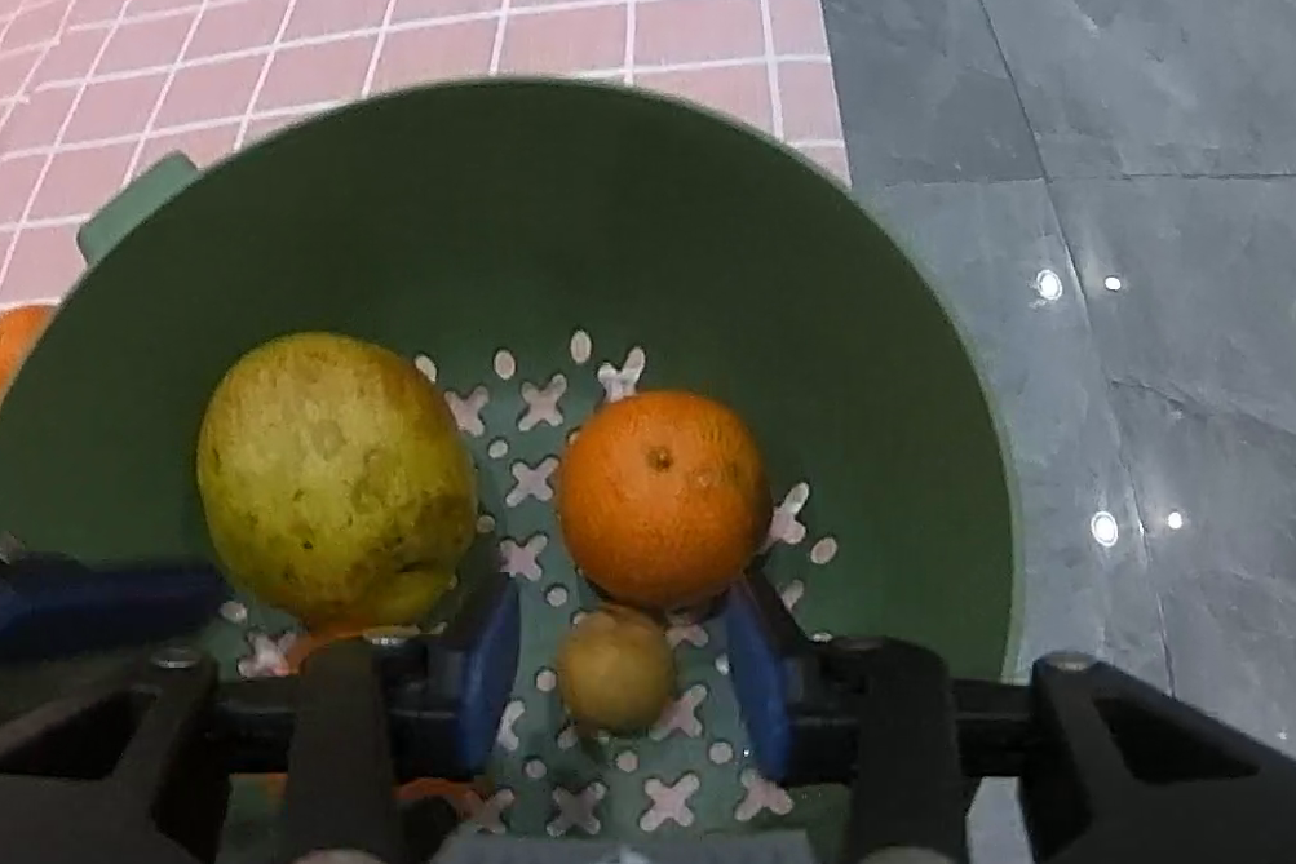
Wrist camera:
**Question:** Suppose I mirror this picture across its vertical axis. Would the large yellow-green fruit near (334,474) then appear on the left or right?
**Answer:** Right

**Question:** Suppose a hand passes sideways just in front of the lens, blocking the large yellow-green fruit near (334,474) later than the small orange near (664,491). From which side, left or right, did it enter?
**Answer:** Right

